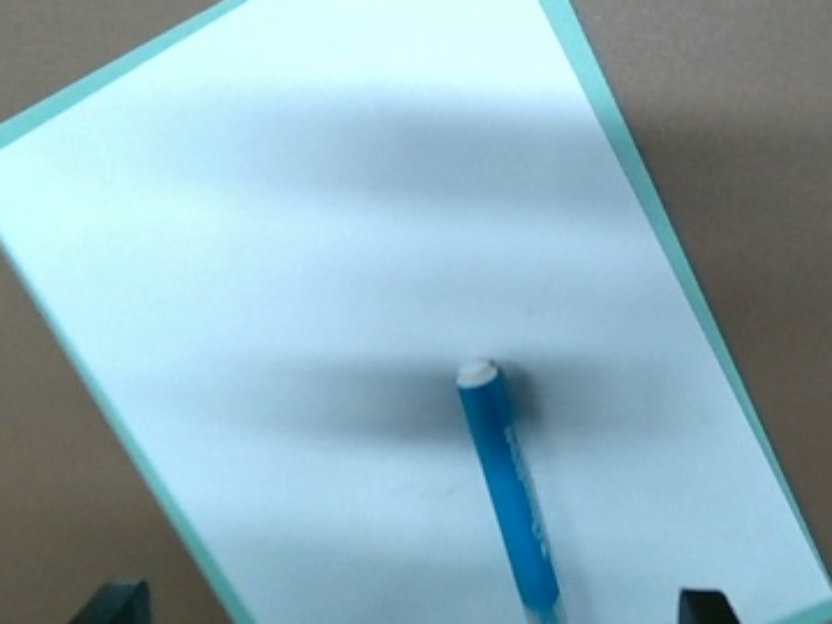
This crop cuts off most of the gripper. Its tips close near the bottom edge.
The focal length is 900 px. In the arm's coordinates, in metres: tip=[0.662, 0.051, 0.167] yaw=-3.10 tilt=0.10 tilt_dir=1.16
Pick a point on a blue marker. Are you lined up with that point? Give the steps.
Blue marker: pixel (479, 380)
Going straight down, the gripper lands at: (467, 353)
Error right in the picture ≈ 0.005 m
Error up in the picture ≈ -0.007 m
Picture right, in the arm's axes = (cos(yaw), sin(yaw)) = (cos(-3.10), sin(-3.10)) = (-0.999, -0.042)
Picture up, in the arm's axes = (-sin(yaw), cos(yaw)) = (0.042, -0.999)
Move = error right · picture right + error up · picture up = 0.005 · (-0.999, -0.042) + (-0.007) · (0.042, -0.999) = (-0.005, 0.007) m
Target = tip + move = (0.662, 0.051) + (-0.005, 0.007) = (0.657, 0.058) m
Length of the move = √((-0.005)² + 0.007²) = 0.009 m
Lined up (within 0.02 m)? 0.009 < 0.02, so yes
